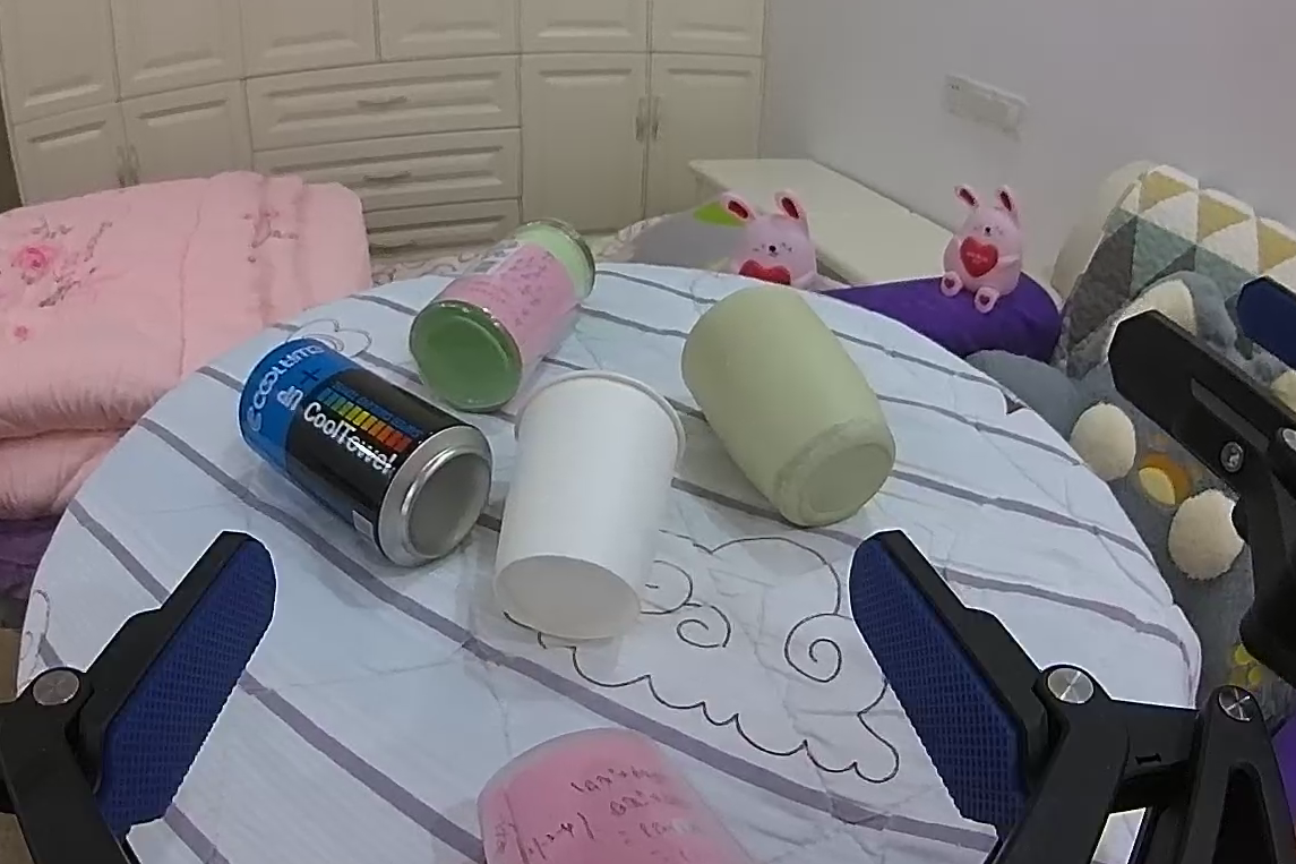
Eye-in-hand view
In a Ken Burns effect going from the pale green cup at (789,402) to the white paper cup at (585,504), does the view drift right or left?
Left
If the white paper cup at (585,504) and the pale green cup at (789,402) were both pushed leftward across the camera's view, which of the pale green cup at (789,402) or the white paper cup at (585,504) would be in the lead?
The white paper cup
